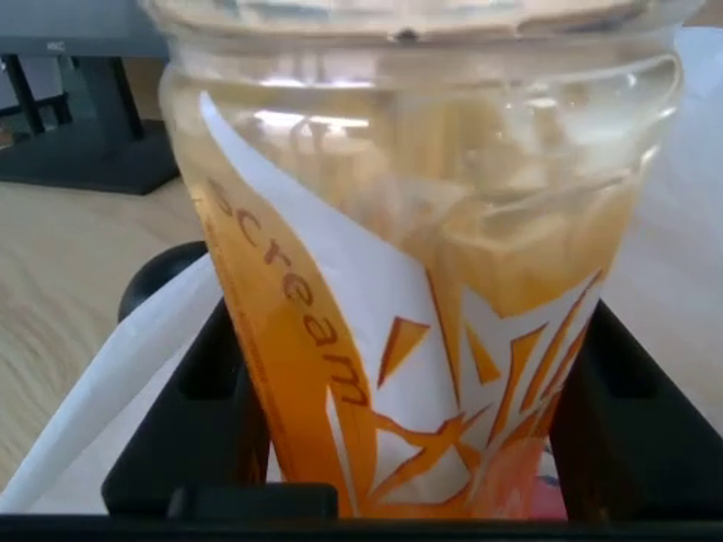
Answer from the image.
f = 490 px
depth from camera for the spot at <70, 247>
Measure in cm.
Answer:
33.9 centimetres.
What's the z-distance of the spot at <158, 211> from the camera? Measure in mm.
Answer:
384 millimetres.
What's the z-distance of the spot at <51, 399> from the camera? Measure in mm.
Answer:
218 millimetres.
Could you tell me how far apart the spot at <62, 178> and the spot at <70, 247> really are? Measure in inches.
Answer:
4.8 inches.
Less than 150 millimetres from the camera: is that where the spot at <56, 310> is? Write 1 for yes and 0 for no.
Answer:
0
